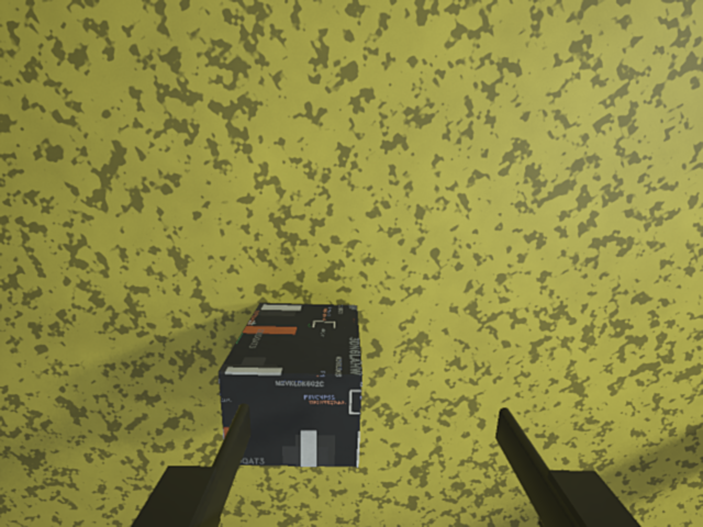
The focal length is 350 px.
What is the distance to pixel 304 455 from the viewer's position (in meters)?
0.204

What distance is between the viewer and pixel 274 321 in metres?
0.250

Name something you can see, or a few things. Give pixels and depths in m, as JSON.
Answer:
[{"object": "box", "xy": [297, 384], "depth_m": 0.191}]

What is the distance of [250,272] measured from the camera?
0.275 meters

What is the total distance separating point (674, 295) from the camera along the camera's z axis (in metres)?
0.286

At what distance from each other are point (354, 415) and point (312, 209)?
0.474ft

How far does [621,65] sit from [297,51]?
0.218 metres

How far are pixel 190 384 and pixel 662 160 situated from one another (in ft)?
1.340

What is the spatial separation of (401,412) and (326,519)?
5.63 inches

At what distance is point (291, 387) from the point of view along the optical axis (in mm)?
191

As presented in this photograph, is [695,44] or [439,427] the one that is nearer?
[695,44]

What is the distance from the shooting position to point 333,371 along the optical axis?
19.3cm

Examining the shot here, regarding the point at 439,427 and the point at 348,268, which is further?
the point at 439,427

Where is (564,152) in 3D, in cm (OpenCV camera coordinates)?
(15.3, -8.0, 25.3)

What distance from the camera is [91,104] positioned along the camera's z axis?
24.0 centimetres

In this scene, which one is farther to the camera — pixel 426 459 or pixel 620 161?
pixel 426 459

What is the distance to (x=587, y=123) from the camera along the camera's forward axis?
24.8 centimetres

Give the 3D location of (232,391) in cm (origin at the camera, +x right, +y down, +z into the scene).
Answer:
(-6.5, 7.0, 19.1)
